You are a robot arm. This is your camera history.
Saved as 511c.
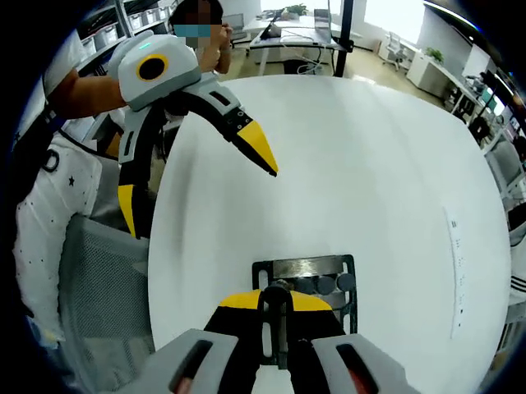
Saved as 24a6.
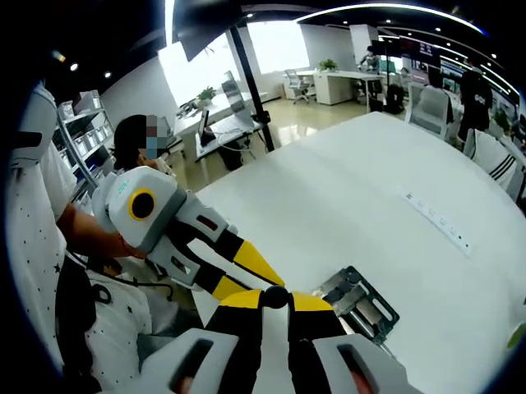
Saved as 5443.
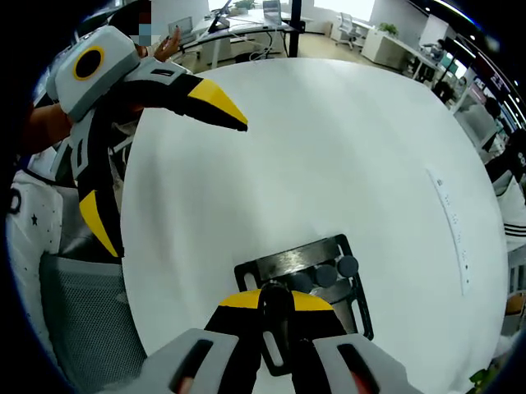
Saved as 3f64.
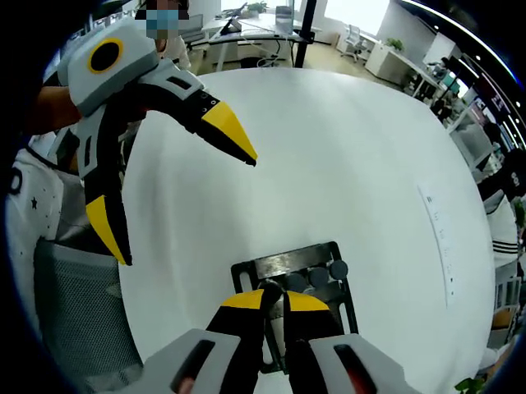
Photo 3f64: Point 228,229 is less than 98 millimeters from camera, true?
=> No
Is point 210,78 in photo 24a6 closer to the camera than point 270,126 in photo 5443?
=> No
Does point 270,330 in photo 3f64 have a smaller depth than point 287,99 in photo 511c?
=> Yes
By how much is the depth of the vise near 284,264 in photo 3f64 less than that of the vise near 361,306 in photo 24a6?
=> 64 millimeters
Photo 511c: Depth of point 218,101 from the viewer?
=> 131 millimeters
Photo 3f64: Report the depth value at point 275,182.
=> 248 millimeters
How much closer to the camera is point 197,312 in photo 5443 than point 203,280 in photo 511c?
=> 48 millimeters
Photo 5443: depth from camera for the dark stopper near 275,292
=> 114 millimeters
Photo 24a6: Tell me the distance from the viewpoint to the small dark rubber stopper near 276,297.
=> 101 millimeters
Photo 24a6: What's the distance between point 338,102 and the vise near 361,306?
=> 4098 millimeters
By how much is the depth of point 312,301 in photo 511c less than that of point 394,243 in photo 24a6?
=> 221 millimeters
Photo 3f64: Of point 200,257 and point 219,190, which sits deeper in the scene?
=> Point 219,190
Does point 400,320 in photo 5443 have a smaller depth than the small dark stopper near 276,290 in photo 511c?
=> No
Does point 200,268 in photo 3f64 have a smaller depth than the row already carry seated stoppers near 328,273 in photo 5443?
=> No
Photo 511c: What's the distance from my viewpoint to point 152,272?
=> 224 millimeters
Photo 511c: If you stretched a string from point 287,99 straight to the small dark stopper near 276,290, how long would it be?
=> 399 millimeters
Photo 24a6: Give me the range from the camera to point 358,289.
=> 238 millimeters
